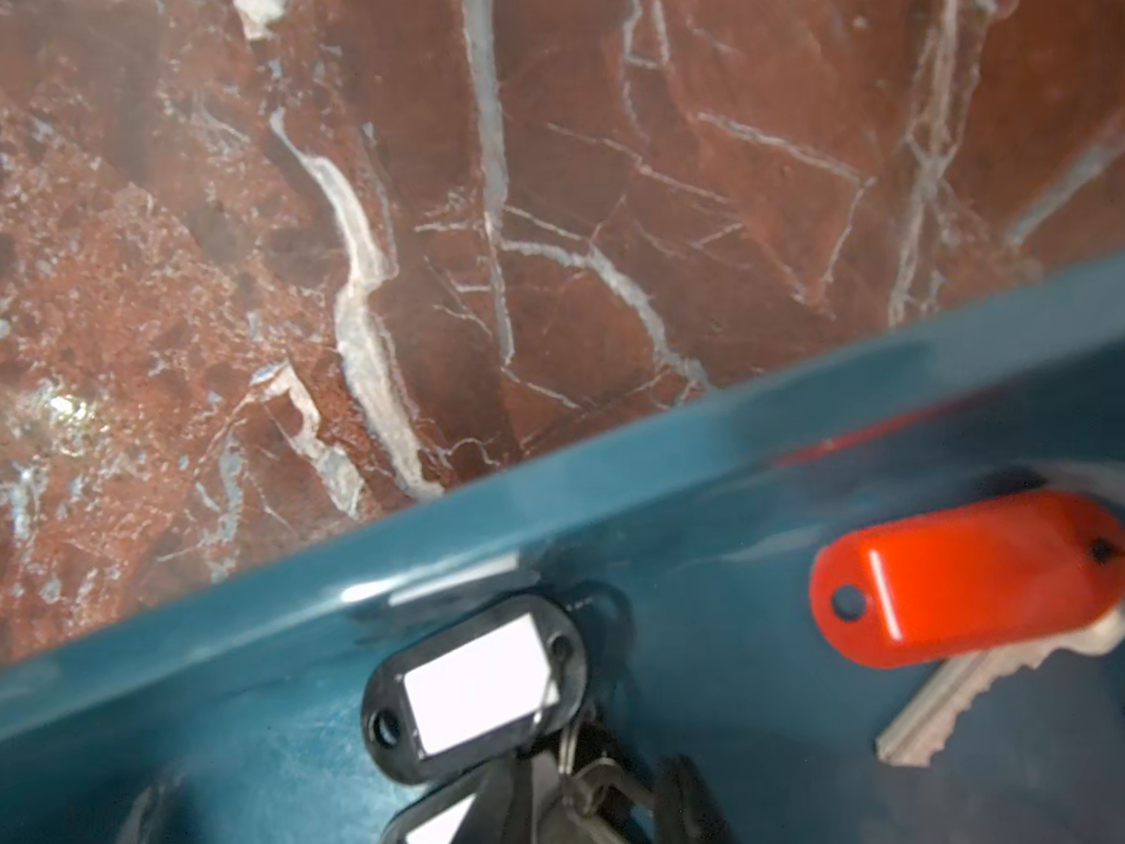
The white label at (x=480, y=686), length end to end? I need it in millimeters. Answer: about 24 millimeters
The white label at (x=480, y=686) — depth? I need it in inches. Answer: about 3.6 inches
